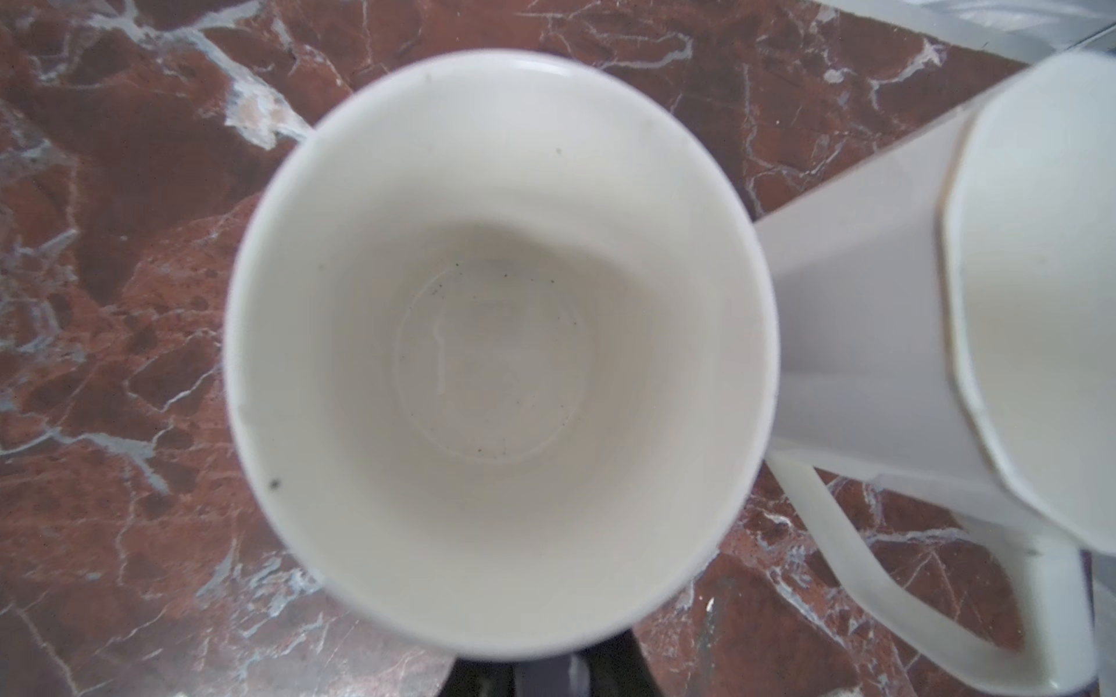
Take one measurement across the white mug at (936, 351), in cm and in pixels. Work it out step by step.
Real span ≈ 11.5 cm
Edges: (936, 122), (936, 662)
Apparent span = 662 - 122 = 540 px
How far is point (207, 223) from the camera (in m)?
0.138
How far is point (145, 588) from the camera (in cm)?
12.9
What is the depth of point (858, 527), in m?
0.190
